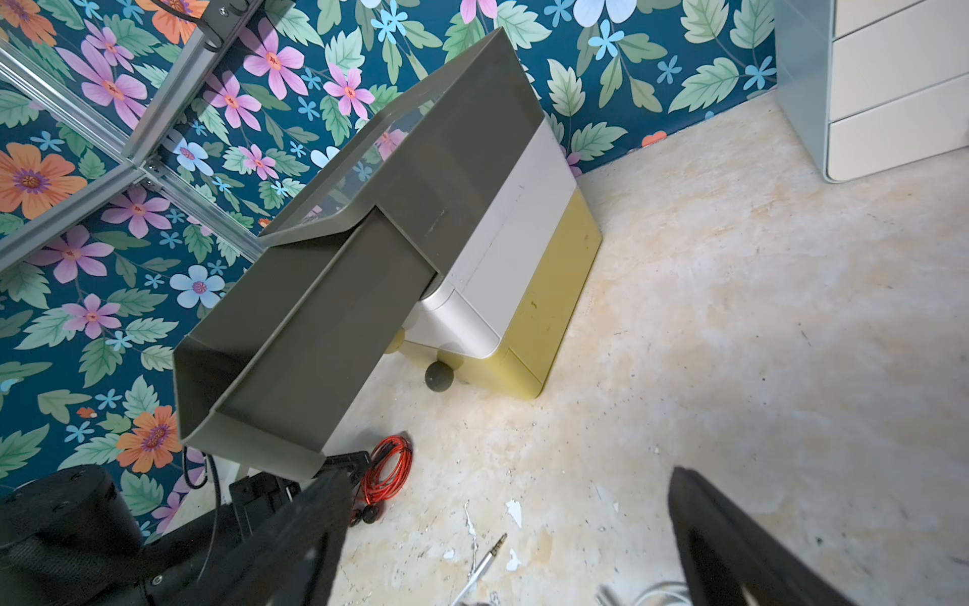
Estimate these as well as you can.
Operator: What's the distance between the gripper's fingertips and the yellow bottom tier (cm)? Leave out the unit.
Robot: 18.6
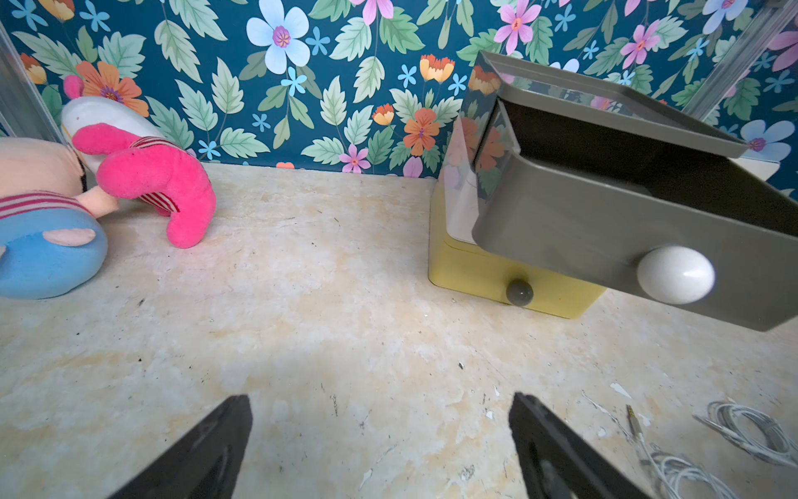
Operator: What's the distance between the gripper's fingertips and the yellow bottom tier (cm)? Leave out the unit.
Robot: 25.4
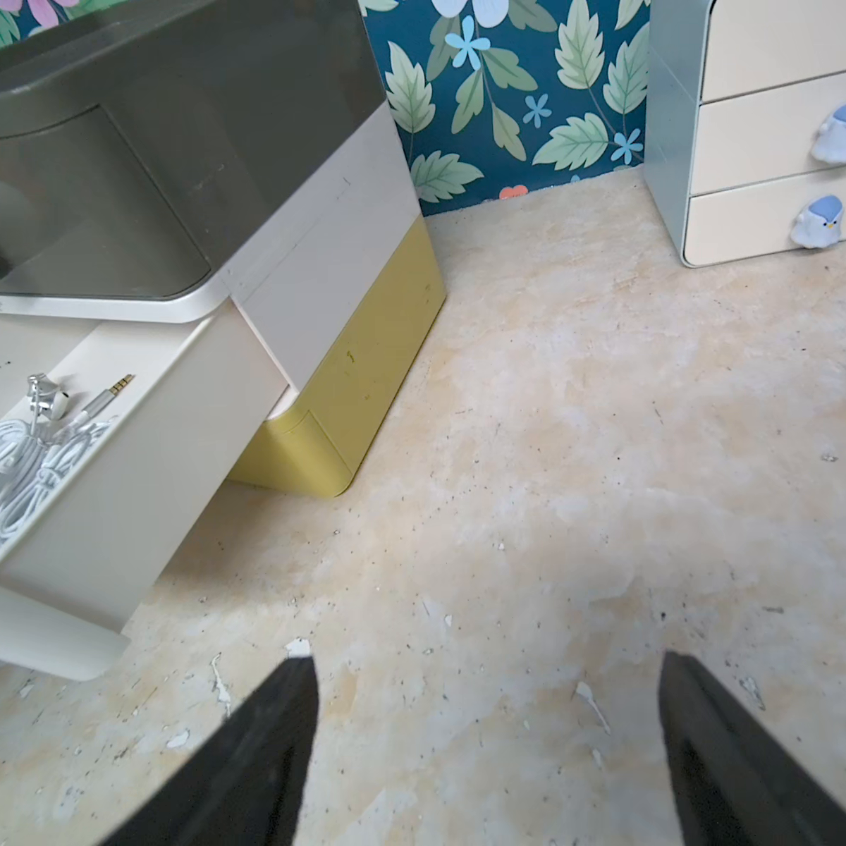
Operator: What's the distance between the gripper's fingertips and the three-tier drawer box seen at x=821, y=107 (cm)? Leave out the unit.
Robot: 36.0
